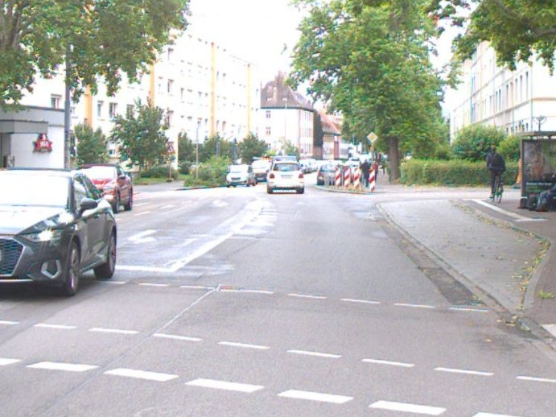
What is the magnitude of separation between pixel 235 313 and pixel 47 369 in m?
4.35

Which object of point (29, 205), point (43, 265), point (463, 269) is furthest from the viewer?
point (463, 269)

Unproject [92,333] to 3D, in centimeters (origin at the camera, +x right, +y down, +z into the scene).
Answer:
(-173, 111, 1219)

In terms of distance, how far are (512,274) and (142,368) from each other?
11.9 meters

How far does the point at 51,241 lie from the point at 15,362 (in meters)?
4.53

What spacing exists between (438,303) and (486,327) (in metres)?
2.32

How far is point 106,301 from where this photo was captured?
15.2m

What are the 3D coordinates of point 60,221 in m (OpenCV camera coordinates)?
(-2.51, 0.15, 14.99)

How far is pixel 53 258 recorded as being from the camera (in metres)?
14.7

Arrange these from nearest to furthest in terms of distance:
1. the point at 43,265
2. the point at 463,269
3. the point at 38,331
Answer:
the point at 38,331 < the point at 43,265 < the point at 463,269

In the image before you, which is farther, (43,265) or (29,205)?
(29,205)

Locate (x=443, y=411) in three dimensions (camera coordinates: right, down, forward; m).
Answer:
(1.11, 1.30, 8.80)

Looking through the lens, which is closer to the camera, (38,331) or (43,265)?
(38,331)

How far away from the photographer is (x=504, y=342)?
42.3ft

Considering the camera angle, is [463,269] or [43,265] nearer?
[43,265]

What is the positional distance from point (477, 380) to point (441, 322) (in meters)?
3.95

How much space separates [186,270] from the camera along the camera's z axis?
2006cm

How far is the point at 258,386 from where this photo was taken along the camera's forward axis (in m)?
9.56

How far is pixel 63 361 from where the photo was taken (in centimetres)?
1051

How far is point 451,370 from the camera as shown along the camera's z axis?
1092 centimetres

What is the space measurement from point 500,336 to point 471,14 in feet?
104

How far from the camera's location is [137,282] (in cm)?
1780

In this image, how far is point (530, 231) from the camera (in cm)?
3356
